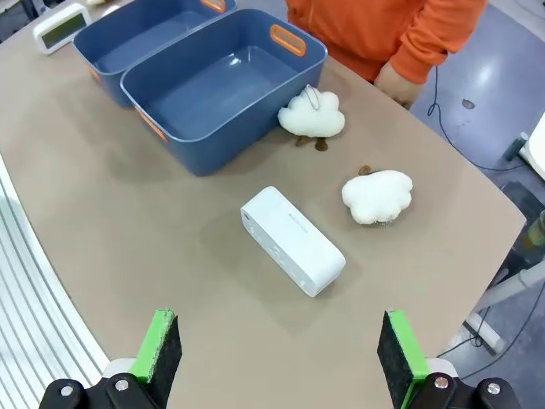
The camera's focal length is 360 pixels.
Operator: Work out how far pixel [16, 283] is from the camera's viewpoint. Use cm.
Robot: approximately 59cm
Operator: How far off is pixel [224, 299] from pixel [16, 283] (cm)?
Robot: approximately 48cm
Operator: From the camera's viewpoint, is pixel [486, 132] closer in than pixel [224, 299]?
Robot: no
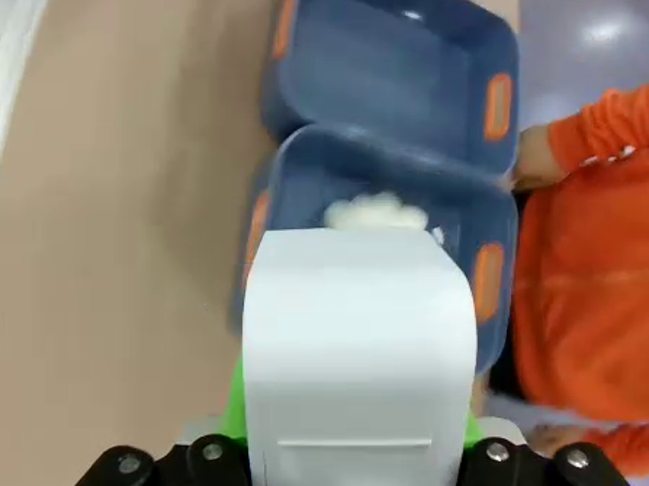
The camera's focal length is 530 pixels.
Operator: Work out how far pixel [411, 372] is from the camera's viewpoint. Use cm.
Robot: approximately 9cm
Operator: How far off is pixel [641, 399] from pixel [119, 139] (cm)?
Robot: approximately 64cm
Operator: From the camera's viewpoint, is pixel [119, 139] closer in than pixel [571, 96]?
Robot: yes
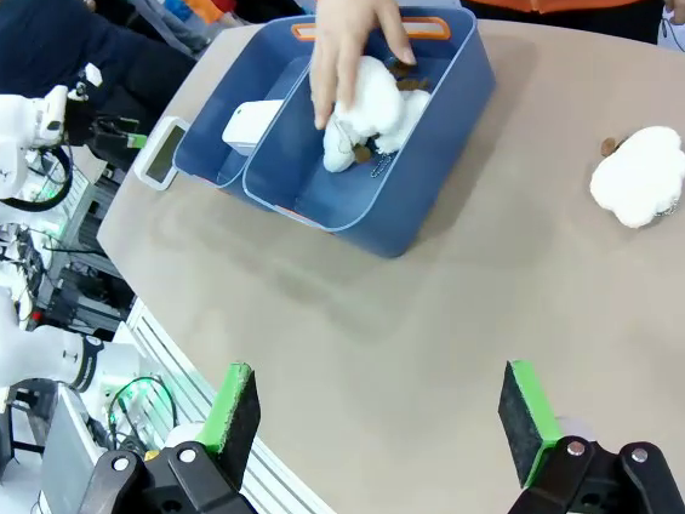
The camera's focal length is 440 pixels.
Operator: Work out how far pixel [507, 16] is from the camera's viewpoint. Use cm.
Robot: approximately 62cm
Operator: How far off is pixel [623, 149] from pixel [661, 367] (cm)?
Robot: approximately 19cm
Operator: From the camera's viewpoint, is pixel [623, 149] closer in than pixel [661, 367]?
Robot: no
